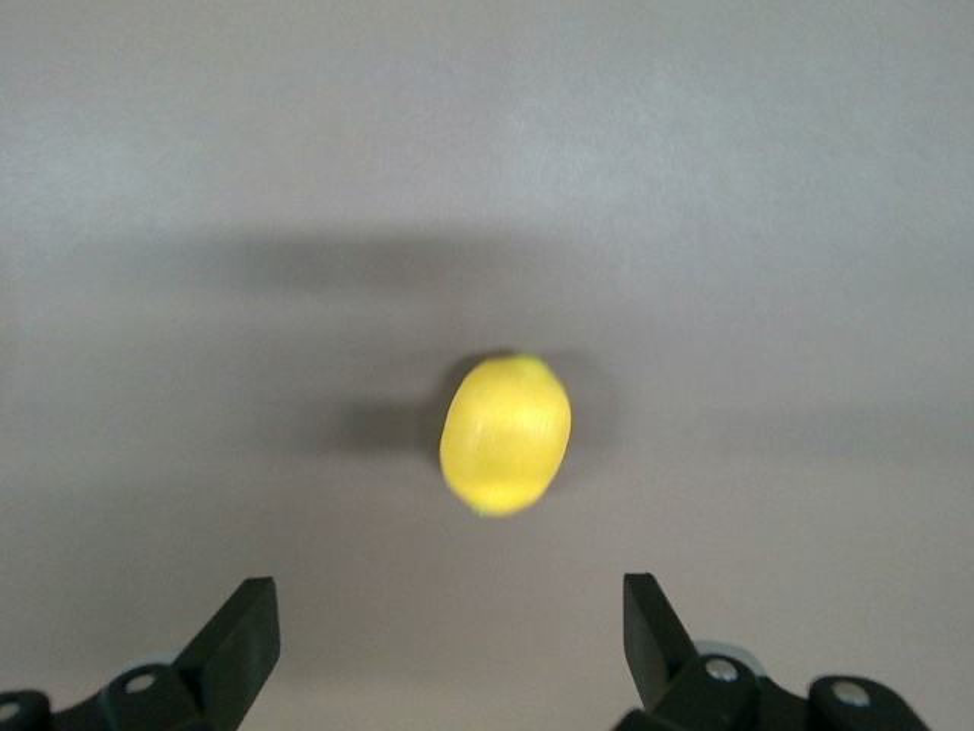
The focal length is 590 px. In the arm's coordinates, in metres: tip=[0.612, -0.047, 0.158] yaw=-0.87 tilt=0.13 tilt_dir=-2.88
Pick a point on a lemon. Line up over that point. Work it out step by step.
Lemon: pixel (509, 418)
Where the gripper would land: (478, 439)
Gap right in the picture ≈ 0.014 m
Gap up in the picture ≈ 0.010 m
Picture right, in the arm's axes = (cos(yaw), sin(yaw)) = (cos(-0.87), sin(-0.87)) = (0.645, -0.764)
Picture up, in the arm's axes = (-sin(yaw), cos(yaw)) = (0.764, 0.645)
Move = gap right * picture right + gap up * picture up = 0.014 * (0.645, -0.764) + 0.010 * (0.764, 0.645) = (0.017, -0.004) m
Goal = tip + move = (0.612, -0.047) + (0.017, -0.004) = (0.629, -0.051) m
Distance to move = sqrt(0.017^2 + (-0.004)^2) = 0.017 m
Lined up to begin with (within 0.02 m)? 0.017 < 0.02, so yes
